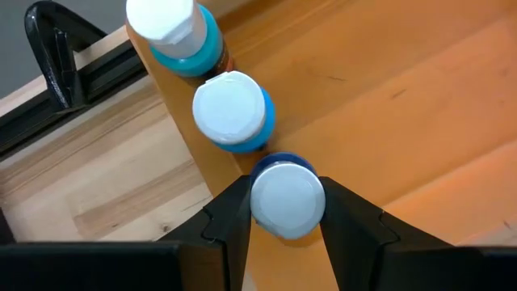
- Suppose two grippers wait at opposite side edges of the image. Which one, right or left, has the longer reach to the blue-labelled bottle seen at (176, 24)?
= right
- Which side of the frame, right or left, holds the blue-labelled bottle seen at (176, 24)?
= left
